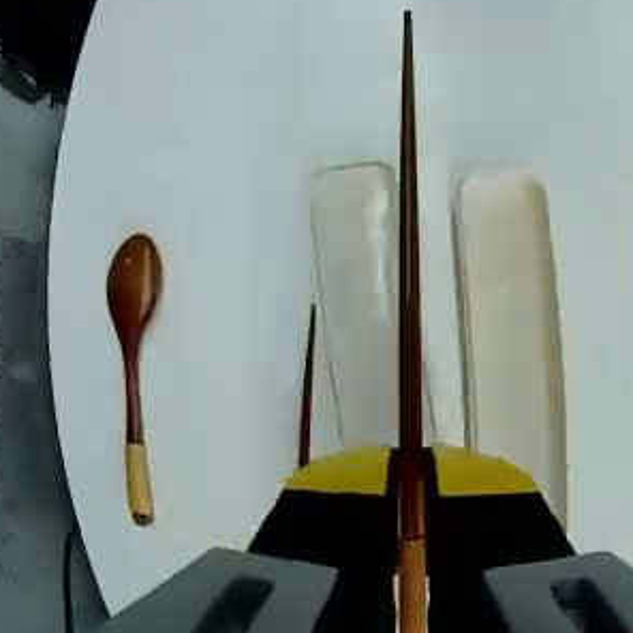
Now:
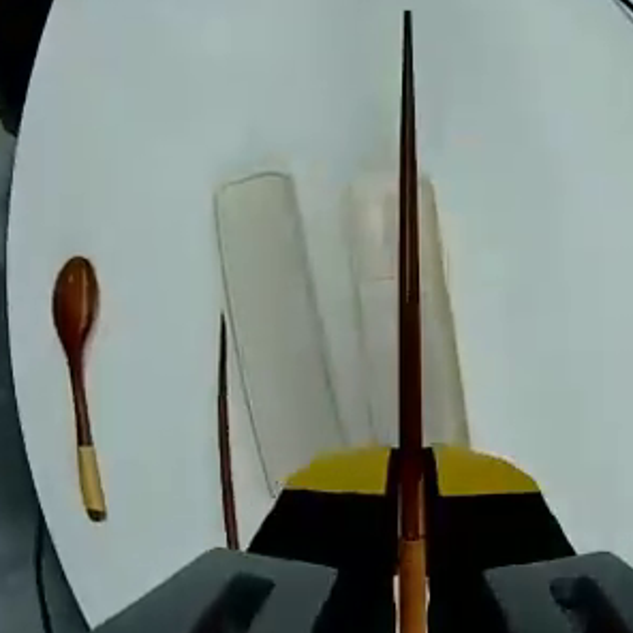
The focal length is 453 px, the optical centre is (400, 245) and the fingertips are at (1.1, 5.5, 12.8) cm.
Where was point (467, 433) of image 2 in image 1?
[564, 442]
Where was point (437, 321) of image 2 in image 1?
[545, 329]
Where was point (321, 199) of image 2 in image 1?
[432, 193]
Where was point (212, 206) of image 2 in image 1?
[306, 191]
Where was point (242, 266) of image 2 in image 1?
[337, 256]
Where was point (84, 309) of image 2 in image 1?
[145, 293]
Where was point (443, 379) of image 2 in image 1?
[544, 388]
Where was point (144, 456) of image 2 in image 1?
[202, 459]
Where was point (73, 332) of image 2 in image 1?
[131, 318]
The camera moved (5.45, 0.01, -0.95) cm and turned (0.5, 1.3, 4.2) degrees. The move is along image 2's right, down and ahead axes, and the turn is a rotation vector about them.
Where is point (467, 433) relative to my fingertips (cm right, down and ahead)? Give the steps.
Same point in image 1: (564, 442)
Lens distortion: too large to triangulate
Depth ~ 23.0 cm
Right of the camera ~ 3.7 cm
Down from the camera ~ 10.3 cm
From the fingertips = (right, down, depth) - fingertips = (3.7, 10.3, 23.0) - (1.1, 5.5, 12.8) = (2.6, 4.8, 10.2) cm
Would closing now pinch that exact spot? no
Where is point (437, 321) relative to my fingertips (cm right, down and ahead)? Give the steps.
Same point in image 1: (545, 329)
Lens distortion: small
With the camera's turn undone = (545, 329) rotated by (-0.5, -1.3, -4.2) degrees = (540, 322)
Shift in x = 540 - 437 = 103 px
Pixels from centre = 540 - 400 = 140 px
Depth = (focal length * move right - pixels from centre * move ahead) / shift = (453 * 5.45 - 140 * (-0.95)) / 103 = (2468.85 - (-133)) / 103 = 2601.85 / 103 = 25.3 cm
Right of the camera = (x - centre x) * depth / focal length = (437 - 400) * 25.3 / 453 = 2.1 cm
Down from the camera = (y - centre y) * depth / focal length = (321 - 245) * 25.3 / 453 = 4.2 cm
From the fingertips = (right, down, depth) - fingertips = (2.1, 4.2, 25.3) - (1.1, 5.5, 12.8) = (1.0, -1.3, 12.5) cm
Would closing now pinch that exact spot? no
